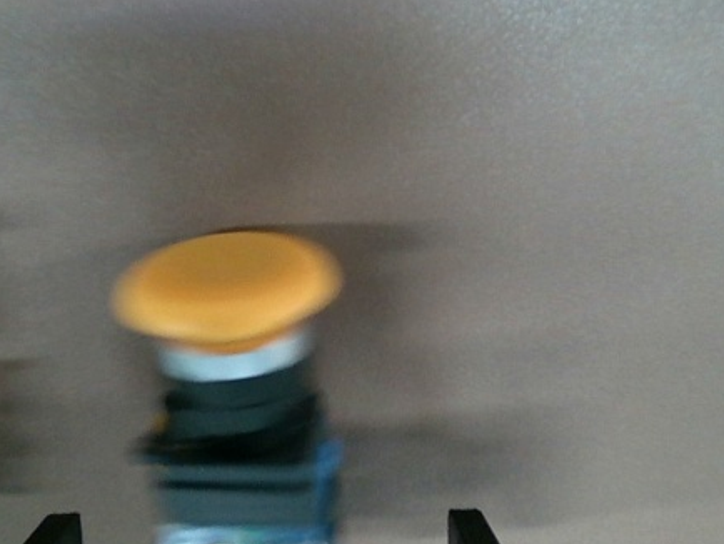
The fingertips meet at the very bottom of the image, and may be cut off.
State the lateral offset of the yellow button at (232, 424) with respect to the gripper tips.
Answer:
left: 0.4 cm
